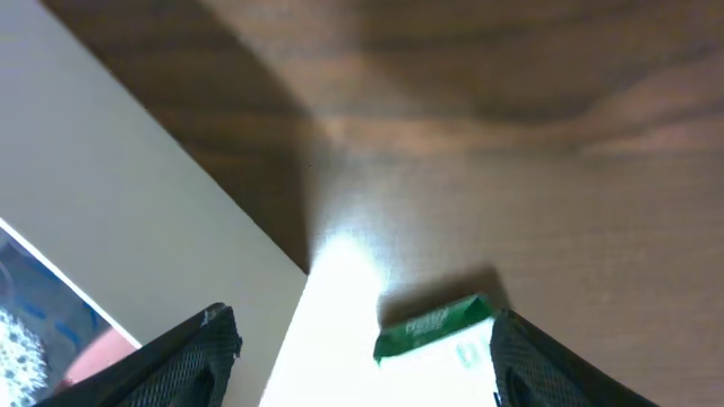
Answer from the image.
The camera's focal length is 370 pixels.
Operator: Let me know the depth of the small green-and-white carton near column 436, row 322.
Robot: 0.165 meters
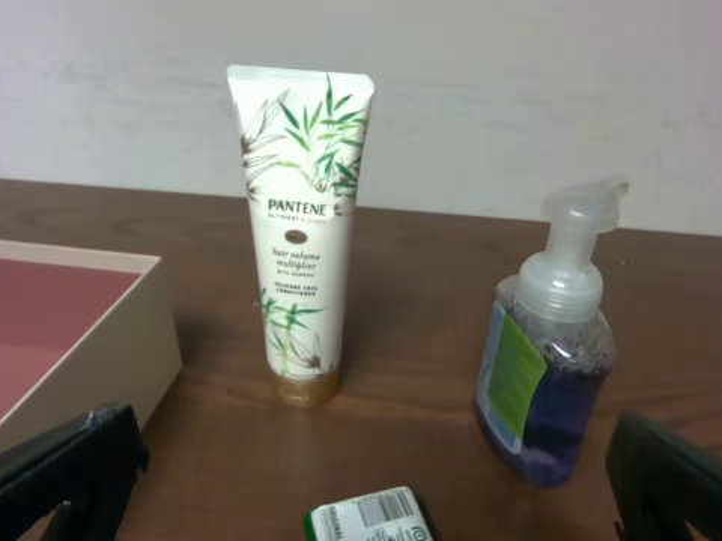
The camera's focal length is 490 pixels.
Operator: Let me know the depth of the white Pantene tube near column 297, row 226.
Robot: 0.268 meters
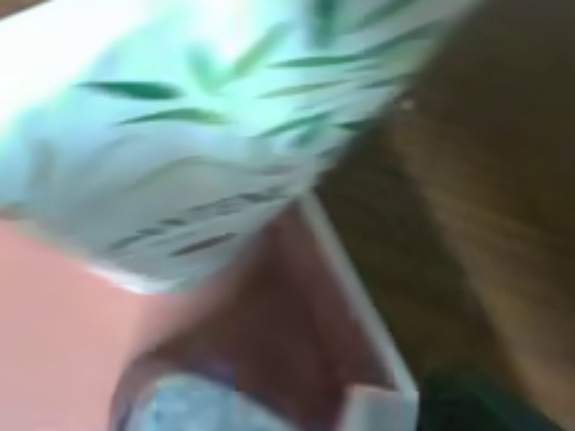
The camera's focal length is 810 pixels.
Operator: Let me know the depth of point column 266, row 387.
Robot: 0.278 meters
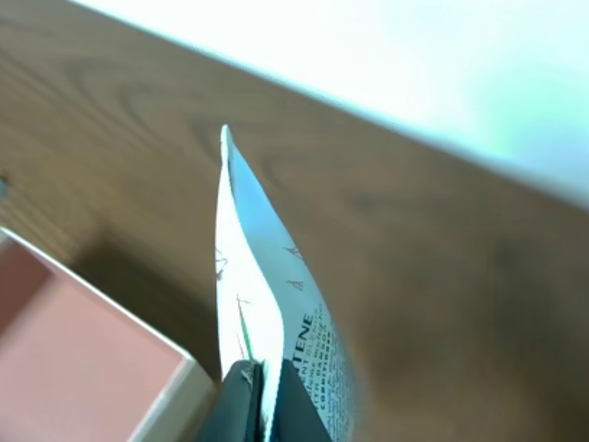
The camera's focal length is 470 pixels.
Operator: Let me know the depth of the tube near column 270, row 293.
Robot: 0.094 meters
